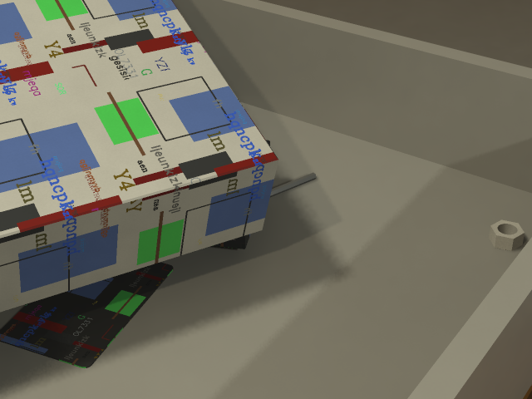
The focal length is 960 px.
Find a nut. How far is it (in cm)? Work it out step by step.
Location: (506, 235)
Edges: (490, 232), (522, 238)
Size in pixels = √((522 - 490)² + (238 - 232)²) = 33 px
Real size ≈ 1.8 cm
Distance = focal length × real size / size in pixels = 960 × 1.8 / 33 = 52.4 cm
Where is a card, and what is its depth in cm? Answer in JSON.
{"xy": [83, 317], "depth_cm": 47.8}
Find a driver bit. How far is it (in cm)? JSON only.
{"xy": [293, 184], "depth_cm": 57.7}
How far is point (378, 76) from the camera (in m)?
0.597
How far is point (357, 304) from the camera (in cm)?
48.6
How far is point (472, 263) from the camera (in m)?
0.515
